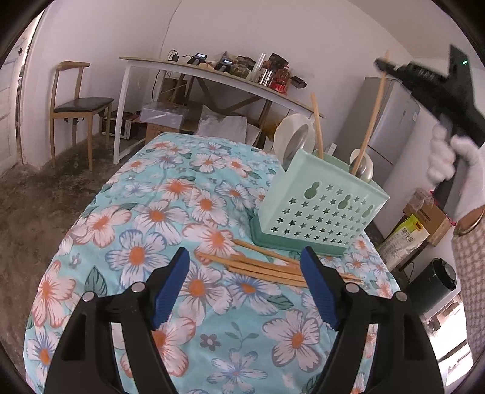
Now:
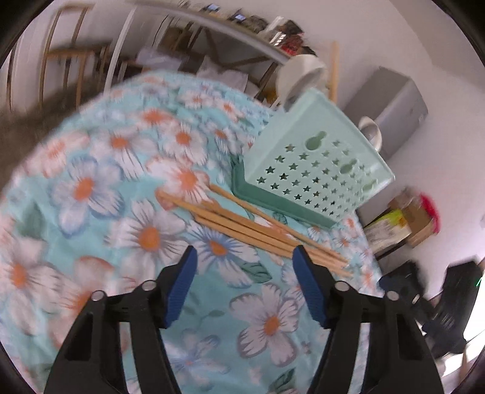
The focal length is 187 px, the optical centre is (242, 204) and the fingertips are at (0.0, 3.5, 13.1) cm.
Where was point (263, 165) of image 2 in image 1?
[274, 217]
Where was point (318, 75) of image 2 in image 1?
[306, 130]
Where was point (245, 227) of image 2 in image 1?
[267, 269]
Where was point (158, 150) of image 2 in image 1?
[189, 218]
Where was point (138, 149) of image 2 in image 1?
[173, 220]
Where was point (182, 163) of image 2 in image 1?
[210, 226]
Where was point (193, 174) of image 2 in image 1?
[220, 234]
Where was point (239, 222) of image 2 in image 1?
[262, 266]
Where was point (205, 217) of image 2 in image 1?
[235, 266]
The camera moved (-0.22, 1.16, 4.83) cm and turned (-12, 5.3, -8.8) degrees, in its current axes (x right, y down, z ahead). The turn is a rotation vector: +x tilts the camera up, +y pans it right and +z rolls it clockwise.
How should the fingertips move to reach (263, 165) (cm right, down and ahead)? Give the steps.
In image 1: (274, 217)
Lens distortion: too large to triangulate
Depth ≈ 18.5 cm
Right of the camera = (x − centre x) × depth / focal length = (263 − 242) × 18.5 / 187 = 2.1 cm
Down from the camera = (y − centre y) × depth / focal length = (165 − 204) × 18.5 / 187 = -3.9 cm
From the fingertips = (right, down, depth) − fingertips = (2.1, -3.9, 18.5) − (0.0, 3.5, 13.1) = (2.1, -7.4, 5.4) cm
Would the fingertips close on that exact spot? no
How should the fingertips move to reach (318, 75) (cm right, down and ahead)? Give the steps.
In image 1: (306, 130)
Lens distortion: too large to triangulate
Depth ≈ 14.2 cm
Right of the camera ≈ 7.5 cm
Down from the camera ≈ -12.8 cm
From the fingertips = (right, down, depth) − fingertips = (7.5, -12.8, 14.2) − (0.0, 3.5, 13.1) = (7.5, -16.3, 1.1) cm
Would the fingertips close on that exact spot? no
